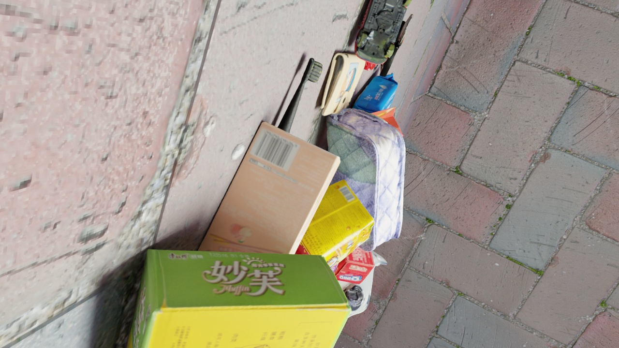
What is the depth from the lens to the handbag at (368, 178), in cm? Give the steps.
Edge pixels: (353, 108), (372, 251)
Actual size across the view ~ 21.7 cm
Size in pixels = sqrt((372 - 353)**2 + (251 - 108)**2) = 144 px
Focal length ~ 440 px
Depth = focal length * actual size / size in pixels = 440 * 21.7 / 144 = 66.3 cm
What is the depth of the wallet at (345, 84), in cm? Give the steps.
Edge pixels: (351, 53), (333, 113)
Actual size across the view ~ 8.7 cm
Size in pixels = sqrt((351 - 333)**2 + (113 - 53)**2) = 63 px
Depth = focal length * actual size / size in pixels = 440 * 8.7 / 63 = 60.8 cm
